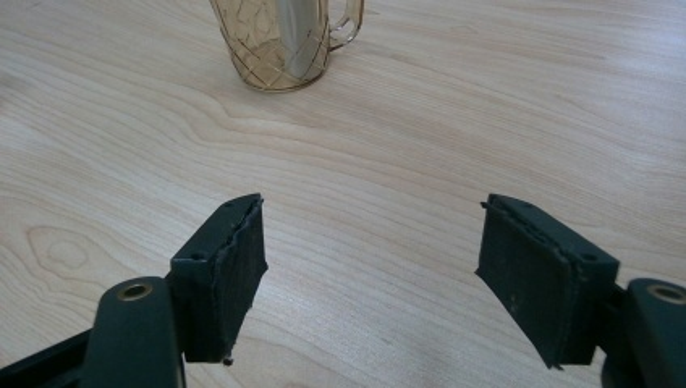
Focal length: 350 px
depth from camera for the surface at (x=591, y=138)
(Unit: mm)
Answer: 208 millimetres
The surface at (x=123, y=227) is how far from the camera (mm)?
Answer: 187 millimetres
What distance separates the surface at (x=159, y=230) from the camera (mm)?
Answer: 185 millimetres
